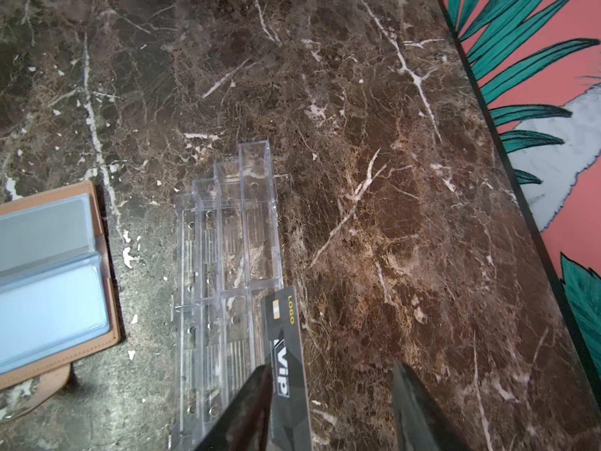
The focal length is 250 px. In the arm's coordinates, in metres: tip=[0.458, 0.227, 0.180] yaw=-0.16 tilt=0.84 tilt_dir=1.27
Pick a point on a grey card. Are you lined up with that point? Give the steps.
Grey card: pixel (289, 431)
Where the gripper would land if lowered vertically: (305, 351)
Offset right in the image ≈ -0.013 m
Offset up in the image ≈ -0.034 m
Image right, in the arm's axes = (cos(yaw), sin(yaw)) = (cos(-0.16), sin(-0.16)) = (0.987, -0.159)
Image up, in the arm's axes = (-sin(yaw), cos(yaw)) = (0.159, 0.987)
Move = offset right · image right + offset up · image up = -0.013 · (0.987, -0.159) + (-0.034) · (0.159, 0.987) = (-0.018, -0.031) m
Goal = tip + move = (0.458, 0.227) + (-0.018, -0.031) = (0.440, 0.196) m
Distance to move = √((-0.018)² + (-0.031)²) = 0.036 m
Lined up (within 0.02 m)? 0.036 ≥ 0.02, so no
